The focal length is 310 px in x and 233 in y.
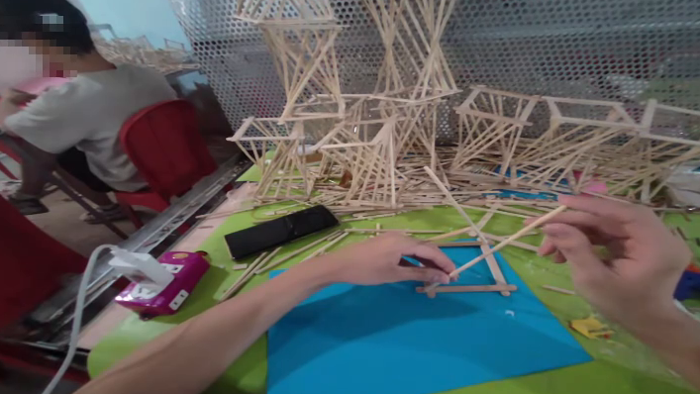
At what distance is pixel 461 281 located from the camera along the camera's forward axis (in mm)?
352

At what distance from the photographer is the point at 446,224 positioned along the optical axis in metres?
0.458

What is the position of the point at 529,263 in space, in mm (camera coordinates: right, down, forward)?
(225, 111, 371)

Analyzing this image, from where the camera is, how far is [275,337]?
1.008 ft

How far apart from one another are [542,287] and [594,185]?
300 mm

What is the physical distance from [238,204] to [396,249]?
344 mm

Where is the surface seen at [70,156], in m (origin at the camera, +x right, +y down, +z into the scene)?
(-1.268, -0.234, 1.518)

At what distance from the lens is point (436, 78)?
1.598 ft

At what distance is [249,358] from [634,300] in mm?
336

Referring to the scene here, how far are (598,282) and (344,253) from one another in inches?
8.40

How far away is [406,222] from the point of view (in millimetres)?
469

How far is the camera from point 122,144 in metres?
1.145

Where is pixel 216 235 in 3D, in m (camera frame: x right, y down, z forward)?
(-0.202, 0.080, 0.476)

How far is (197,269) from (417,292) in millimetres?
278

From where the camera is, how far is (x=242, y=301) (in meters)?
0.283

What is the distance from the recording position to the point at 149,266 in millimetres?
333

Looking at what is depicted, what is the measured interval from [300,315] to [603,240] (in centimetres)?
30.6

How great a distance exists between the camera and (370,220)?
477 mm
